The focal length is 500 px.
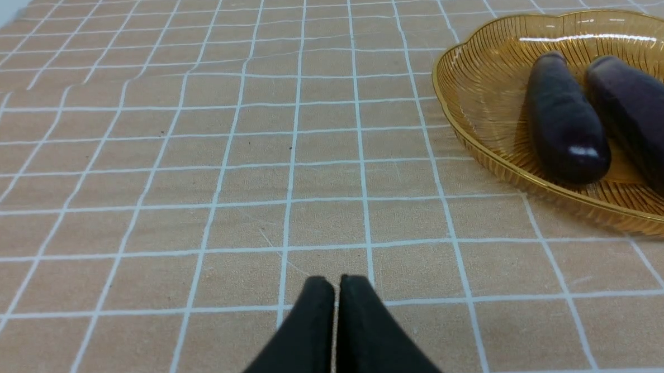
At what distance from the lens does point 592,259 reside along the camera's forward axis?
271 mm

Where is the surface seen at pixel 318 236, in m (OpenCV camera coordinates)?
(-0.008, 0.029, 0.295)

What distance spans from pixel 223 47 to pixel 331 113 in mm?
156

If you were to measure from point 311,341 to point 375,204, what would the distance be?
230mm

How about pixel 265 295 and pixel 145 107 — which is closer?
pixel 265 295

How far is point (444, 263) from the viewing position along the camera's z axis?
0.900 ft

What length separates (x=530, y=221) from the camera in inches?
11.61

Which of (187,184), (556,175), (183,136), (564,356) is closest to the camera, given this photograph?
(564,356)

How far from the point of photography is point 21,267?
0.289 metres

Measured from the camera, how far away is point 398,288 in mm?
264

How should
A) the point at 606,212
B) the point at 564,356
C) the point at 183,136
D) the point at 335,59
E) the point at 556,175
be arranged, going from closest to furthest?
the point at 564,356, the point at 606,212, the point at 556,175, the point at 183,136, the point at 335,59

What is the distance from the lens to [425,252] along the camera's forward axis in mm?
281

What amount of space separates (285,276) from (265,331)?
1.38 inches

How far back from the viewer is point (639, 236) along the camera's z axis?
0.282m

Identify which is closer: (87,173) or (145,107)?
(87,173)

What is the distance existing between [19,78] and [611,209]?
0.485m

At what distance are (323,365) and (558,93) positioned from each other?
31.0cm

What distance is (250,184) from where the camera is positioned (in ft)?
1.095

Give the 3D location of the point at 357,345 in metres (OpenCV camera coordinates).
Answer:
(0.004, 0.027, 0.086)

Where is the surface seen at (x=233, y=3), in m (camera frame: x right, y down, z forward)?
(-0.110, -0.205, 0.563)

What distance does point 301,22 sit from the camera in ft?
1.697

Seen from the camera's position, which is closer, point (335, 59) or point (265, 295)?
point (265, 295)

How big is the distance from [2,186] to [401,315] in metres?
0.284
